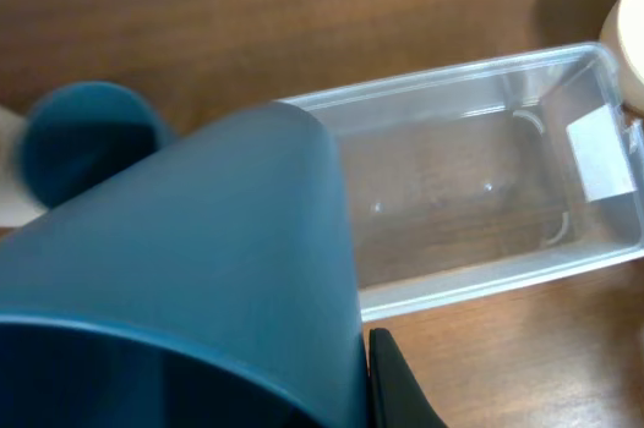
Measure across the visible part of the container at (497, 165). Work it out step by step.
Actual span ≈ 19.0 cm
Edges: (454, 66), (504, 290)
Span in pixels = √((504 - 454)² + (290 - 66)²) = 230 px
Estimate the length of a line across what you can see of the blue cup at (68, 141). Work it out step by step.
Actual span ≈ 8.6 cm
Edges: (19, 169), (143, 100)
Span in pixels = √((143 - 19)² + (169 - 100)²) = 142 px
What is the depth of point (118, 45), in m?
0.432
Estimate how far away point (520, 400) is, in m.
0.397
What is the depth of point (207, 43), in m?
0.436
